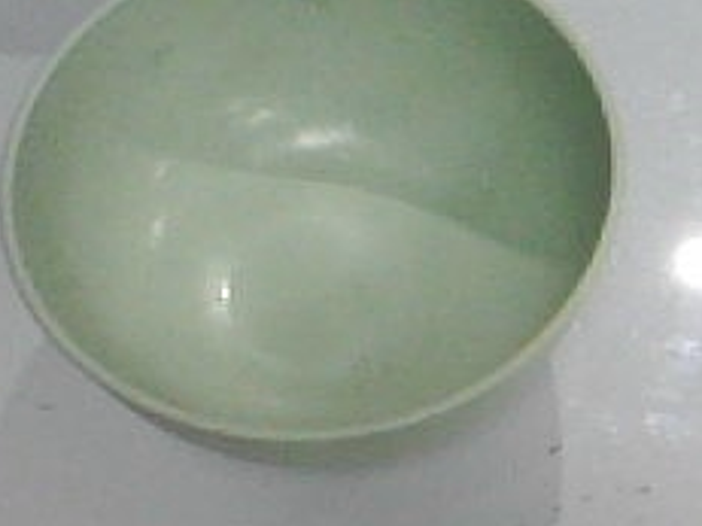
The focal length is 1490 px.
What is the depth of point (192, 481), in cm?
35.5
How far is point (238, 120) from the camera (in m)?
0.370
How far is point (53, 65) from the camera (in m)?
0.332
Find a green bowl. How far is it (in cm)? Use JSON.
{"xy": [311, 168], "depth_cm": 38.3}
